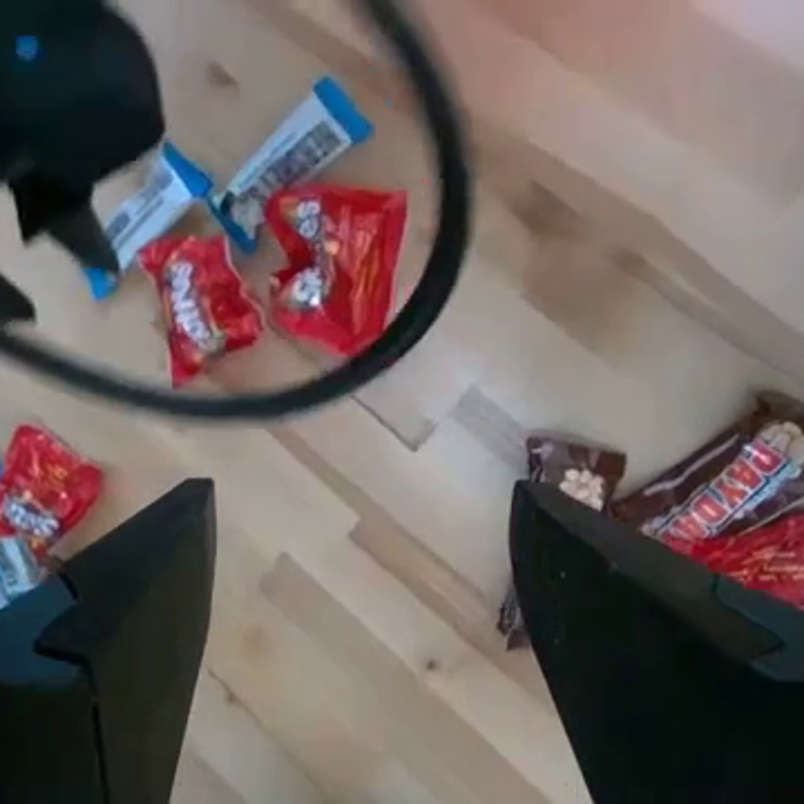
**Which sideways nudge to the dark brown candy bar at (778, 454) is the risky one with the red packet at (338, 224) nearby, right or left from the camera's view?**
left

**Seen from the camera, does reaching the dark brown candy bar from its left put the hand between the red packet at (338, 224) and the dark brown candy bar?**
yes

